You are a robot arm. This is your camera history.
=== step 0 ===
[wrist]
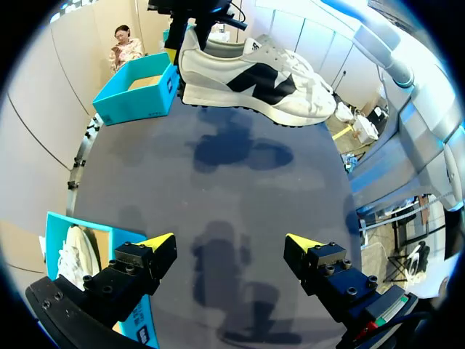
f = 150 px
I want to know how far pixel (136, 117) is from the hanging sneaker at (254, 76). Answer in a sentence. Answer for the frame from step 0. My estimate is 495 millimeters.
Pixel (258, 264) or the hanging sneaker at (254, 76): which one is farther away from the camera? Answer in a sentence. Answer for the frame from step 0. The farther one is pixel (258, 264).
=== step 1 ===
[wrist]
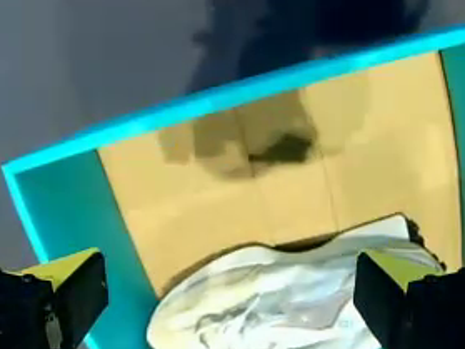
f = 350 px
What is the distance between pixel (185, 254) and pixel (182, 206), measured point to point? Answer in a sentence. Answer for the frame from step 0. That's roughly 119 millimeters.
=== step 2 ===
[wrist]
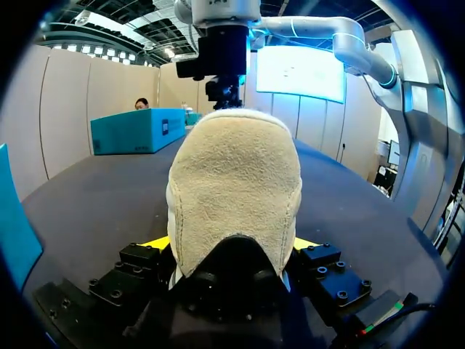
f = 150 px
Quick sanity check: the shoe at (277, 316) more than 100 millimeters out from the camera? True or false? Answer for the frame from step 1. True.
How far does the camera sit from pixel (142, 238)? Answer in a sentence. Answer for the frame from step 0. The depth is 305 millimeters.
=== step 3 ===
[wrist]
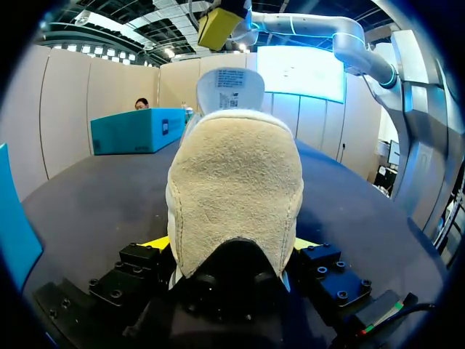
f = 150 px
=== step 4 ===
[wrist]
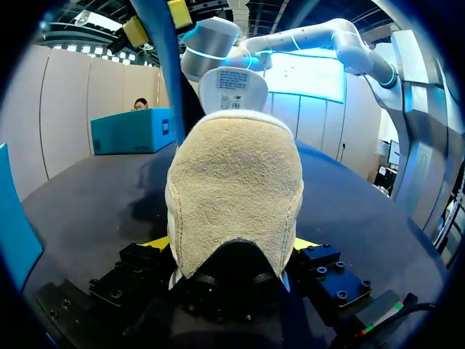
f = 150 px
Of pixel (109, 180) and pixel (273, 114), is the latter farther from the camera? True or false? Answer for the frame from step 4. True.
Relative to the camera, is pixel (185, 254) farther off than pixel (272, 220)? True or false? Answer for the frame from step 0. False.
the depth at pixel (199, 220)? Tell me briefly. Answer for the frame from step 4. Depth: 74 millimeters.
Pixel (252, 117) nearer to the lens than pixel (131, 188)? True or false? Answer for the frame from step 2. True.
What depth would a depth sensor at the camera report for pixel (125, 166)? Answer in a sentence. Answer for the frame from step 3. That's 328 millimeters.
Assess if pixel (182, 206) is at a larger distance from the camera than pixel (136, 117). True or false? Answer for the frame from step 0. False.
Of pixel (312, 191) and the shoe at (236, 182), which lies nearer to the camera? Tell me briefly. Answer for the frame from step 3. The shoe at (236, 182), I think.
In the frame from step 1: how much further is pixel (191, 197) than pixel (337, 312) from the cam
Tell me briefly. Around 99 millimeters, I think.
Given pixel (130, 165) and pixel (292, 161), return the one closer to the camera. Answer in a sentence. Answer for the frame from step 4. It looks like pixel (292, 161) is nearer.
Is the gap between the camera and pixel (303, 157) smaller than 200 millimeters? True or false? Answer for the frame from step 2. False.
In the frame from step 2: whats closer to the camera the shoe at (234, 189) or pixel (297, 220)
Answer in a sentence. The shoe at (234, 189) is closer.
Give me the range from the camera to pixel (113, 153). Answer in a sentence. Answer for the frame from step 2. The depth is 423 millimeters.
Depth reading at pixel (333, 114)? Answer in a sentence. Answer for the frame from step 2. That's 1839 millimeters.
